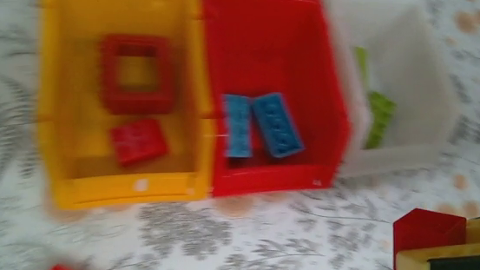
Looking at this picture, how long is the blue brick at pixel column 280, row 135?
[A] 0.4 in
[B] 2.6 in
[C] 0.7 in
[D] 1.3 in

[B]

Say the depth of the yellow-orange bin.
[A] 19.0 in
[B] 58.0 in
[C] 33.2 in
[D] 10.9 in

[D]

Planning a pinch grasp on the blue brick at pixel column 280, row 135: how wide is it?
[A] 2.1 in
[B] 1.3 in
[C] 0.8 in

[B]

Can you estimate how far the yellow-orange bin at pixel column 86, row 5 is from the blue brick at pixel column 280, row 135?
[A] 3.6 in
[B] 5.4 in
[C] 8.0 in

[C]

